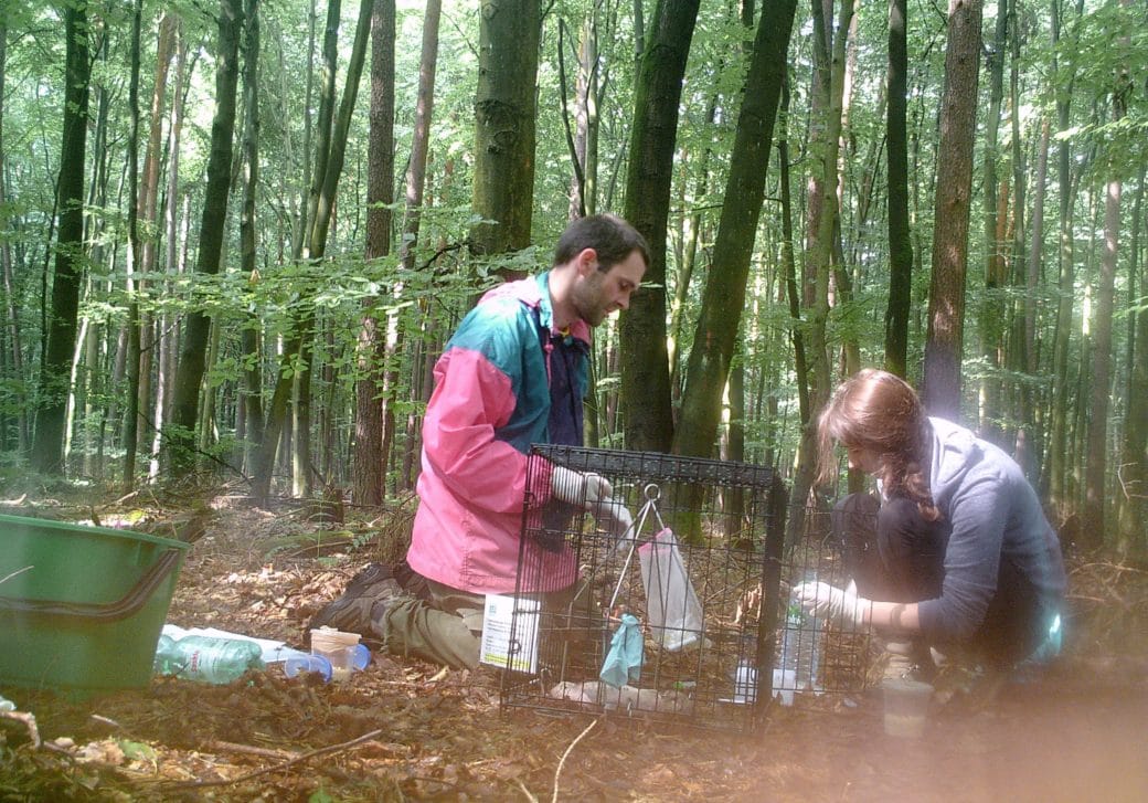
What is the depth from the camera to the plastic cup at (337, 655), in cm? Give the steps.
Edge pixels: (335, 628), (335, 680)
Real size parallel to the image plane: about 19.4 cm
Apparent size = 680 - 628 = 52 px
Focal length: about 850 px
Depth = focal length * real size / apparent size = 850 * 19.4 / 52 = 317.1 cm
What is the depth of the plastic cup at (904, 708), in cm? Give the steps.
Edge pixels: (907, 678), (907, 739)
Real size parallel to the image plane: about 21.0 cm
Apparent size = 739 - 678 = 61 px
Depth = focal length * real size / apparent size = 850 * 21.0 / 61 = 292.6 cm
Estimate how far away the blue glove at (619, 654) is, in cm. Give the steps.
Edge pixels: (636, 616), (613, 687)
Real size parallel to the image plane: about 25.7 cm
Apparent size = sqrt((636 - 613)^2 + (687 - 616)^2) = 75 px
Depth = focal length * real size / apparent size = 850 * 25.7 / 75 = 291.3 cm
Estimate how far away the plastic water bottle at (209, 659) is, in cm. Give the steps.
Edge pixels: (154, 655), (263, 666)
Real size parallel to the image plane: about 37.1 cm
Apparent size = sqrt((263 - 154)^2 + (666 - 655)^2) = 110 px
Depth = focal length * real size / apparent size = 850 * 37.1 / 110 = 286.7 cm
